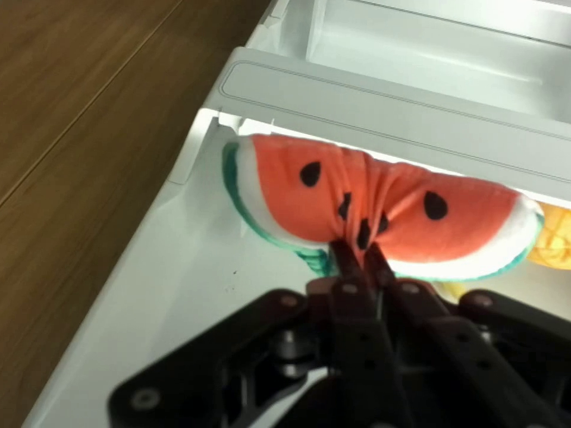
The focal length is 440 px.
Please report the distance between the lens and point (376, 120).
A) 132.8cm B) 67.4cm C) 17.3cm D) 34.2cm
D
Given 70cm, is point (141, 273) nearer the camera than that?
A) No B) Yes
B
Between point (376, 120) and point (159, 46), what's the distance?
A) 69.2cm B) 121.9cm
A
